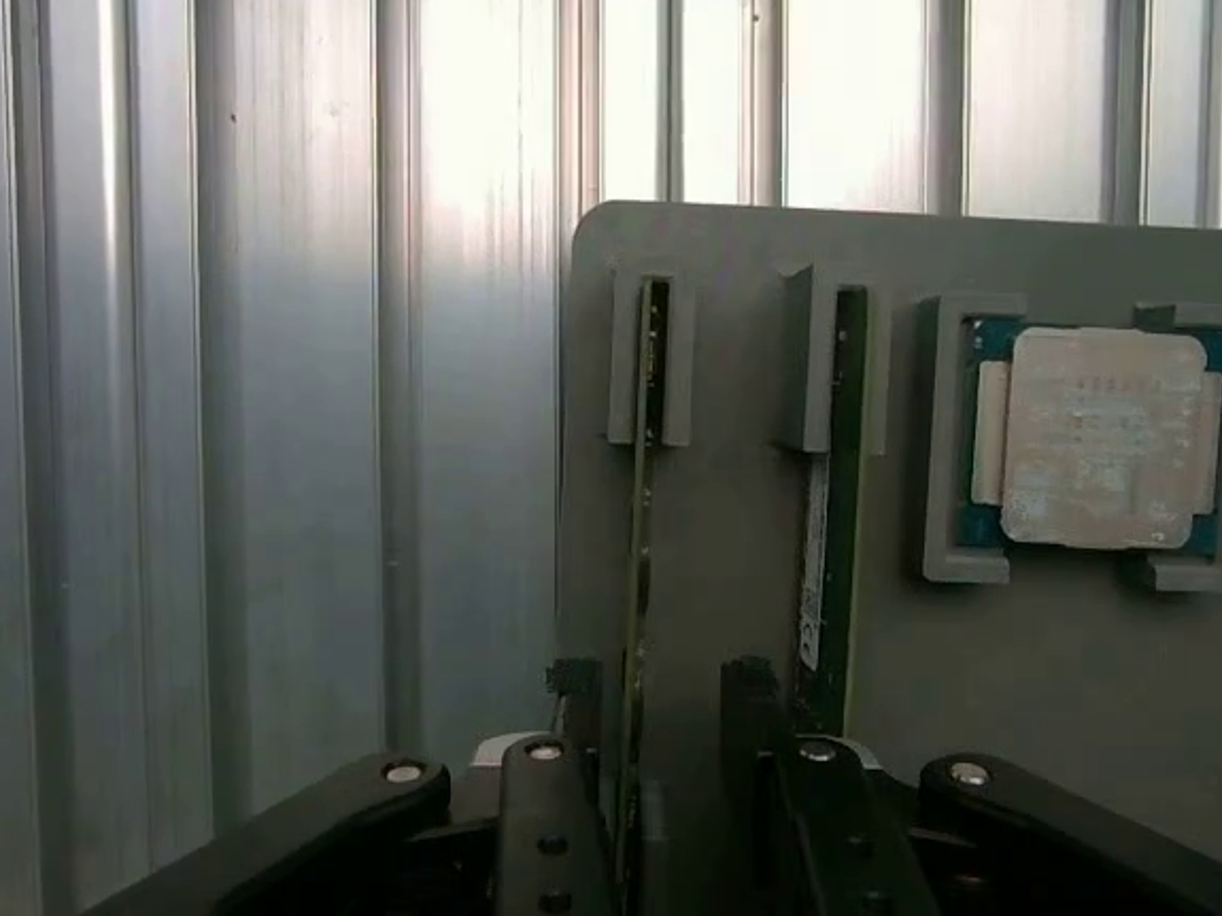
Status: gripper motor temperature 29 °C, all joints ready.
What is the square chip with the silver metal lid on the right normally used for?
Processing data in a computer
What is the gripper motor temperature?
The gripper motor temperature is 29 °C.
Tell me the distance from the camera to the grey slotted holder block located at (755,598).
About 17.8 cm
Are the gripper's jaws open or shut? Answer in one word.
Open
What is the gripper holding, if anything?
Nothing
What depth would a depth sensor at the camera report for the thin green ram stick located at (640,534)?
About 16.8 cm
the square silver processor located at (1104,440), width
About 4.3 cm
